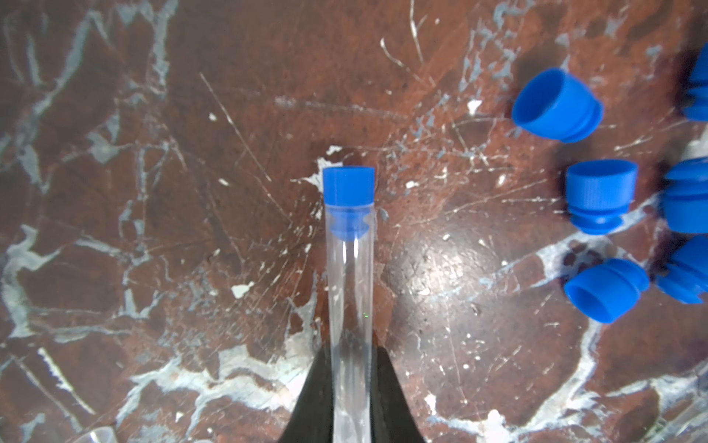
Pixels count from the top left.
Given 0.1 meters, is the point at (173, 86) nearer the camera than that? Yes.
Checking: how far is the point at (538, 241) from my camera right now? [m] Just the number. 0.091
Work out how far the point at (407, 376) is from the camera's viewpoint. [m] Just the number. 0.102
Range to the point at (264, 97)? [m] Just the number. 0.076
How far off is the point at (243, 185) from whoever took this picture? [m] Just the number. 0.082
Work out how far the point at (191, 200) is from the camera's viewpoint. [m] Just the number. 0.083
How far away does the point at (124, 346) sit from the point where this was shot? [m] Just the number. 0.094
